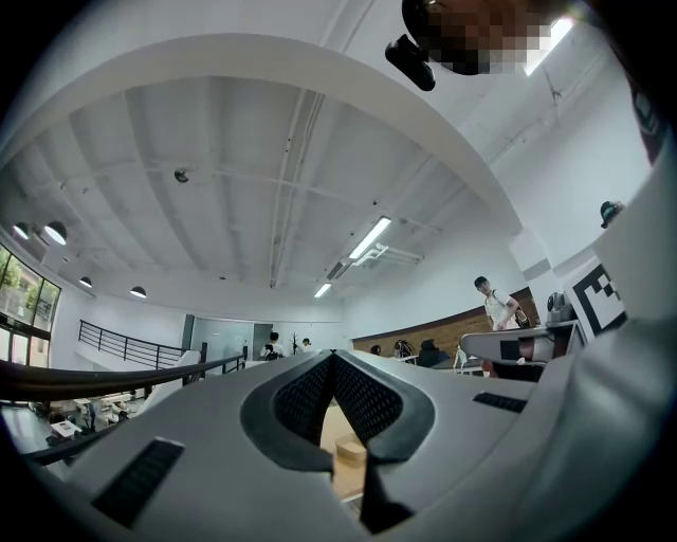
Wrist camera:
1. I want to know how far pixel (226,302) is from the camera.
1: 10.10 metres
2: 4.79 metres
2
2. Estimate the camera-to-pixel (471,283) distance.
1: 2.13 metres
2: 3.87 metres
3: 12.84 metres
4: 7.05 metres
1
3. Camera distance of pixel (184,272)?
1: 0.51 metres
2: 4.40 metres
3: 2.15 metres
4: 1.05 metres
2
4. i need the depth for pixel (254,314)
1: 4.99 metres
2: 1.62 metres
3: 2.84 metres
1
